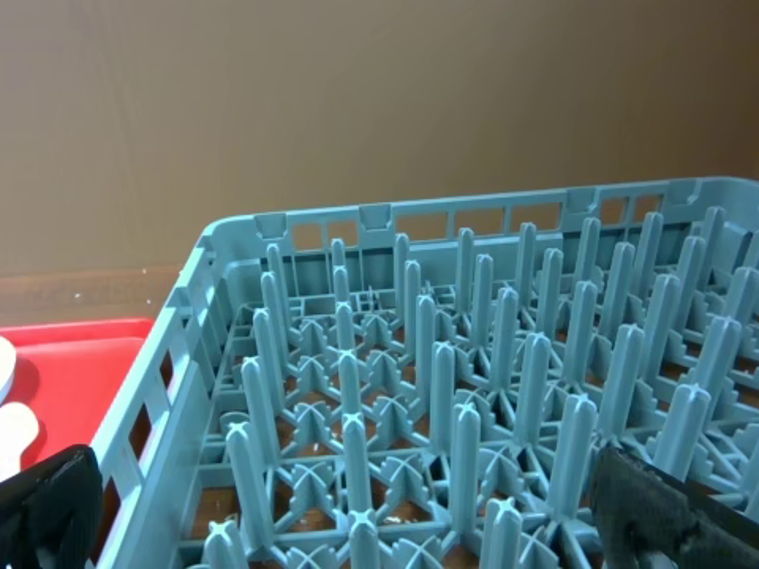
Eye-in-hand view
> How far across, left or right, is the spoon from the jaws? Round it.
left by 24 cm
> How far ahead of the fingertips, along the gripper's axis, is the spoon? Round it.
about 21 cm
